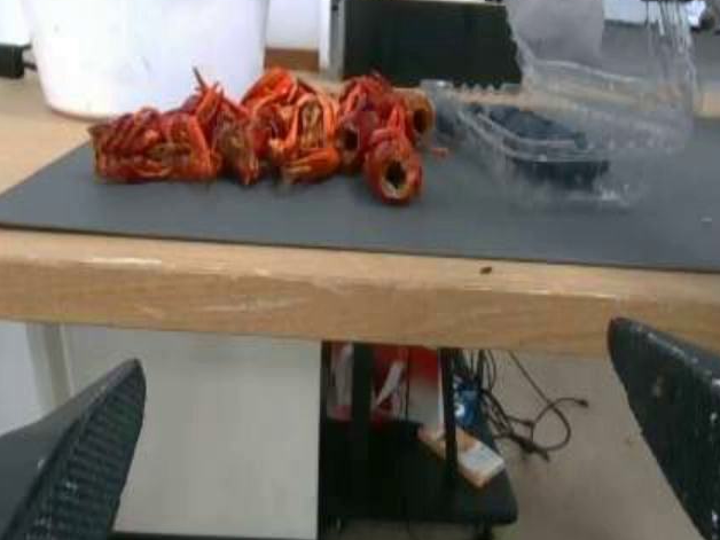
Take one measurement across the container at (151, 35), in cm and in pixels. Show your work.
Real size ~ 18.4 cm
Edge pixels: (30, 31), (264, 40)
Apparent size = sqrt((264 - 30)**2 + (40 - 31)**2) = 234 px
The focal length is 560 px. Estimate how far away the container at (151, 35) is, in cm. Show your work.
Distance from the camera = focal length * real size / apparent size = 560 * 18.4 / 234 = 44.0 cm
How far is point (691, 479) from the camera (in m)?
0.09
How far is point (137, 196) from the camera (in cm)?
28.8
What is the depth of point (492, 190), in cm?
32.5
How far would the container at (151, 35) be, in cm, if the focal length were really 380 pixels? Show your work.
Distance from the camera = focal length * real size / apparent size = 380 * 18.4 / 234 = 29.9 cm
